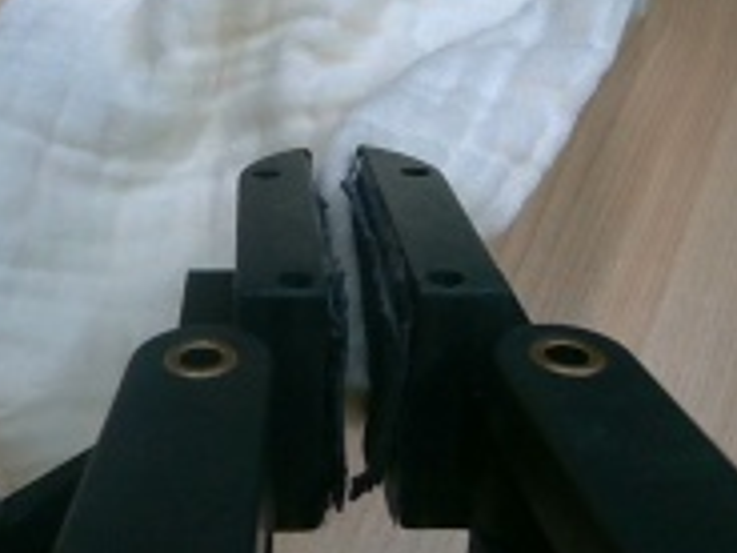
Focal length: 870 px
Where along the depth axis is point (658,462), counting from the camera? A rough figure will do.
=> I'd say 7 cm.
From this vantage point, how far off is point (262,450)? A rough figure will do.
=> I'd say 7 cm.
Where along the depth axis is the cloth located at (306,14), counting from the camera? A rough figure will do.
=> Maybe 15 cm.
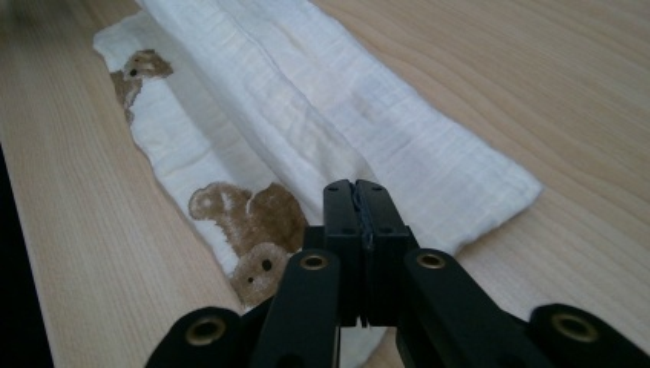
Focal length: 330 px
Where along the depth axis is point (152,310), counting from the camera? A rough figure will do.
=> I'd say 14 cm.
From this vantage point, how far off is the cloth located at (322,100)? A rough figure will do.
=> I'd say 20 cm.
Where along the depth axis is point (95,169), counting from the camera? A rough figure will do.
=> Maybe 18 cm.
